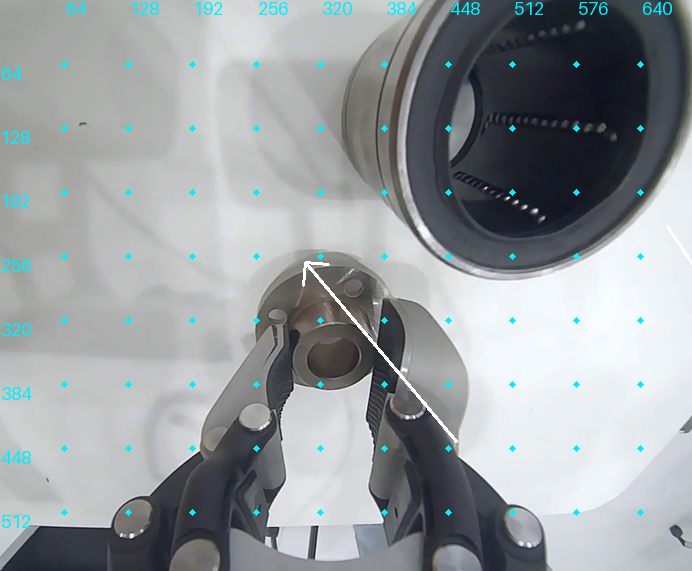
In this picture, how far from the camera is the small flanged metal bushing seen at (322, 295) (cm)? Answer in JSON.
{"value_cm": 13}

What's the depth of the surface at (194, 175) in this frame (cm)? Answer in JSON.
{"value_cm": 12}

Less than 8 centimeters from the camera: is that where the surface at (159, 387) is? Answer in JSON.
{"value": false}

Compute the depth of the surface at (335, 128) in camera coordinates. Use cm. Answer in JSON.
{"value_cm": 12}

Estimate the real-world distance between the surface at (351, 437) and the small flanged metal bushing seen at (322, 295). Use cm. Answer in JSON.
{"value_cm": 10}

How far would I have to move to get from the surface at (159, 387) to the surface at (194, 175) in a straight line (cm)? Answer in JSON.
{"value_cm": 10}

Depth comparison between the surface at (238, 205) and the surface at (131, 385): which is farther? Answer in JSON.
{"value": "surface at (131, 385)"}

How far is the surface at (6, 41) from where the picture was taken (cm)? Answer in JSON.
{"value_cm": 9}

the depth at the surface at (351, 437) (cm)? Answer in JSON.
{"value_cm": 19}

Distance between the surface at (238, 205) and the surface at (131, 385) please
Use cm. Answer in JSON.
{"value_cm": 10}

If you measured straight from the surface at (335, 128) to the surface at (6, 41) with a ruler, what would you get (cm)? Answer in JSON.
{"value_cm": 10}

